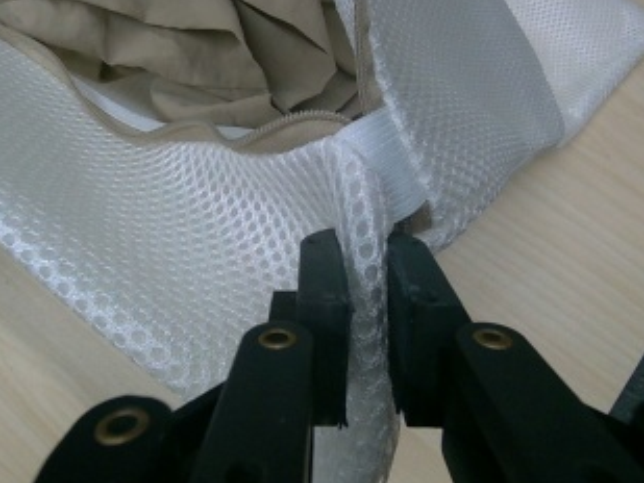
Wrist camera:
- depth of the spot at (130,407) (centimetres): 6.0
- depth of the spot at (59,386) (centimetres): 29.2
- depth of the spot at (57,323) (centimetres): 29.9
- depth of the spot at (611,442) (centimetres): 4.9
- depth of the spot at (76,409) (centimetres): 28.8
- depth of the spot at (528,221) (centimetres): 31.3
